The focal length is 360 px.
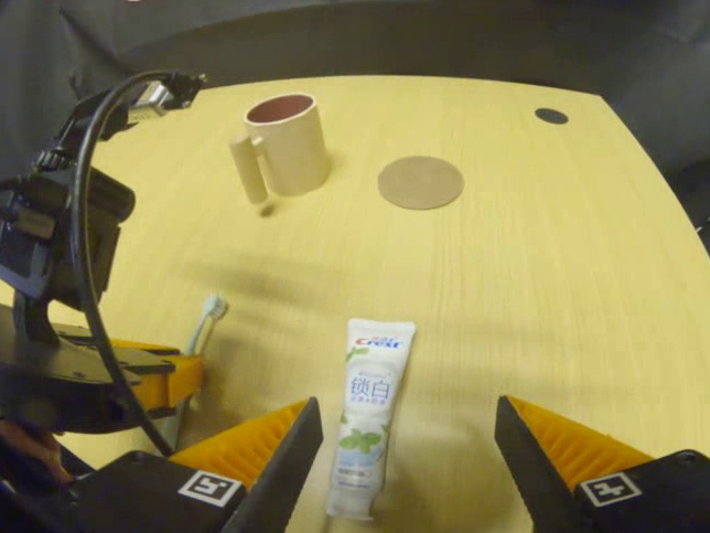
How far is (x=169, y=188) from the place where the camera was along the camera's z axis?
42.2 centimetres

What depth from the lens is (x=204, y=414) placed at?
0.782 feet

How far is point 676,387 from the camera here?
0.184 metres

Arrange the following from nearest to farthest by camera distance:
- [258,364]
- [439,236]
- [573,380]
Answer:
[573,380] < [258,364] < [439,236]

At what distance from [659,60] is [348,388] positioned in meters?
0.799

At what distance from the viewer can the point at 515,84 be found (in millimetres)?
540

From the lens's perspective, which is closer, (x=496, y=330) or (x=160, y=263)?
(x=496, y=330)

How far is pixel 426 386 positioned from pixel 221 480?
0.183 meters

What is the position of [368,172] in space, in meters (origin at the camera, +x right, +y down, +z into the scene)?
(0.014, -0.120, 0.390)

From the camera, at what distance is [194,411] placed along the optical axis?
0.791ft

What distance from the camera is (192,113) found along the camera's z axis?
0.581 m

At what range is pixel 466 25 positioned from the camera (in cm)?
46.3

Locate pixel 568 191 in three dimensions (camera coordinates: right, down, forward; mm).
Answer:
(239, -95, 339)

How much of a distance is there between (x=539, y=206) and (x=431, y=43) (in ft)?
1.430

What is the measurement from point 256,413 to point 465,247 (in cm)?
23.7

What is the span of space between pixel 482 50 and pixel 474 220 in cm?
44.3

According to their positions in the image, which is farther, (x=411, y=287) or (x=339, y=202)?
(x=339, y=202)

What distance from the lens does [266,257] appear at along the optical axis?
1.076 ft

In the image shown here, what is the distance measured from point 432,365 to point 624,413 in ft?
0.521

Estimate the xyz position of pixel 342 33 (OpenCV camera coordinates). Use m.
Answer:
(-0.046, -0.483, 0.525)

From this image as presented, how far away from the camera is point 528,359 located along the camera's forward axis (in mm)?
233

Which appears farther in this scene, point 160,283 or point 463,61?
point 463,61

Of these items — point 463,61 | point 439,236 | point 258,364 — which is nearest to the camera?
point 258,364
